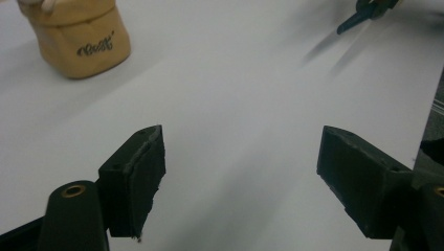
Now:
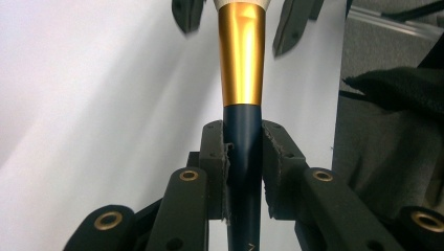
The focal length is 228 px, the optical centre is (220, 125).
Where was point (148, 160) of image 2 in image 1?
[241, 110]
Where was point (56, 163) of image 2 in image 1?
[170, 87]
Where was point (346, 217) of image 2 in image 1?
on the gripper
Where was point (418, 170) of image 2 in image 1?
out of view
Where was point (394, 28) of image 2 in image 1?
out of view
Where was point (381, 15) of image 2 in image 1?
out of view
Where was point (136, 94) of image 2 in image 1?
[243, 64]
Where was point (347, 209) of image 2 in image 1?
on the gripper
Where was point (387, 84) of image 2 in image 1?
out of view
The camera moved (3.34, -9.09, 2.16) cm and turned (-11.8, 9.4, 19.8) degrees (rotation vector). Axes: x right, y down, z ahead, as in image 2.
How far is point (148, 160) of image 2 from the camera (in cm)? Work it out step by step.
Match in image 1: (241, 110)
Lens distortion: small
With the camera's turn undone = (241, 110) rotated by (11.8, -9.4, -19.8) degrees = (189, 62)
Shift in y = 62 - 160 = -98 px
Pixels from centre = 62 - 125 = -63 px
Depth = (focal length × move down - pixels from centre × move ahead) / shift = (228 × (-9.09) - (-63) × 2.16) / (-98) = (-2072.52 - (-136.08)) / (-98) = -1936.44 / (-98) = 19.8 cm
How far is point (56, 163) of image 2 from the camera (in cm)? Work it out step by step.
Match in image 1: (170, 87)
Lens distortion: small
With the camera's turn undone = (170, 87) rotated by (11.8, -9.4, -19.8) degrees = (106, 62)
Shift in y = 62 - 163 = -101 px
Pixels from centre = 62 - 125 = -63 px
Depth = (focal length × move down - pixels from centre × move ahead) / shift = (228 × (-9.09) - (-63) × 2.16) / (-101) = (-2072.52 - (-136.08)) / (-101) = -1936.44 / (-101) = 19.2 cm
